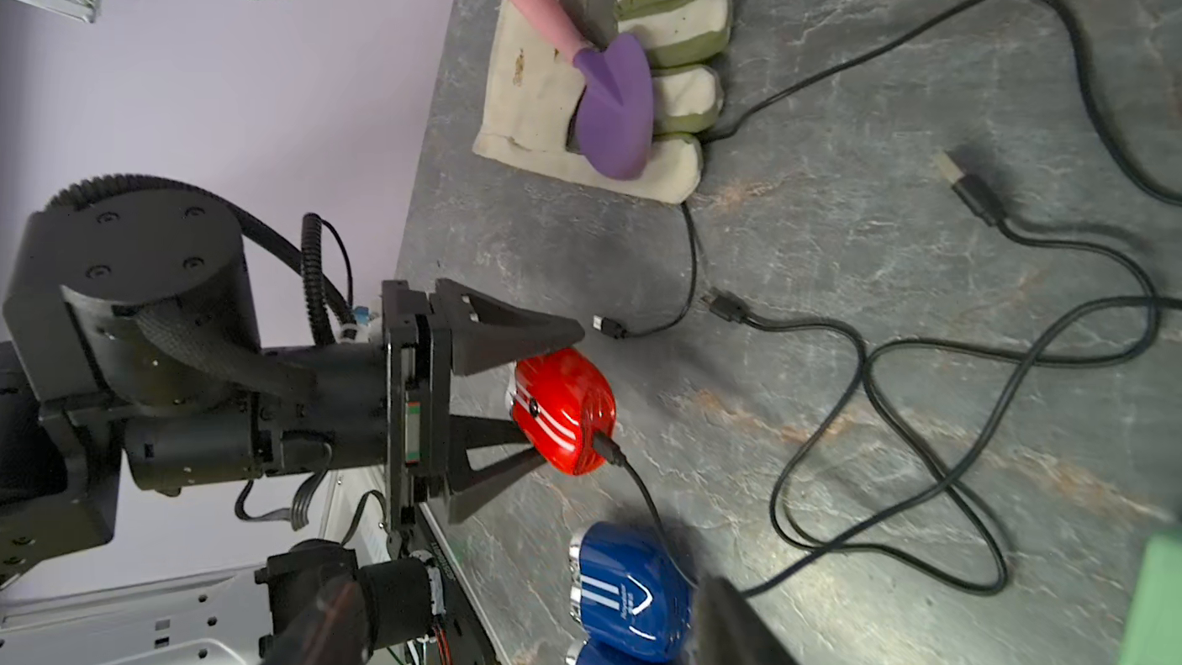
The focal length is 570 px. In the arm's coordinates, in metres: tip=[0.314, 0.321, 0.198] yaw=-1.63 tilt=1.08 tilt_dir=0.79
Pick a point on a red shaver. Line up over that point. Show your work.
Red shaver: pixel (569, 413)
Where the gripper would land: (957, 500)
Error right in the image ≈ -0.120 m
Error up in the image ≈ 0.027 m
Image right, in the arm's axes = (cos(yaw), sin(yaw)) = (cos(-1.63), sin(-1.63)) = (-0.059, -0.998)
Image up, in the arm's axes = (-sin(yaw), cos(yaw)) = (0.998, -0.059)
Move = error right × image right + error up × image up = -0.120 × (-0.059, -0.998) + 0.027 × (0.998, -0.059) = (0.034, 0.118) m
New position = tip + move = (0.314, 0.321) + (0.034, 0.118) = (0.348, 0.439) m
Distance to move = √(0.034² + 0.118²) = 0.123 m
Already lined up (within 0.02 m)? 0.123 ≥ 0.02, so no
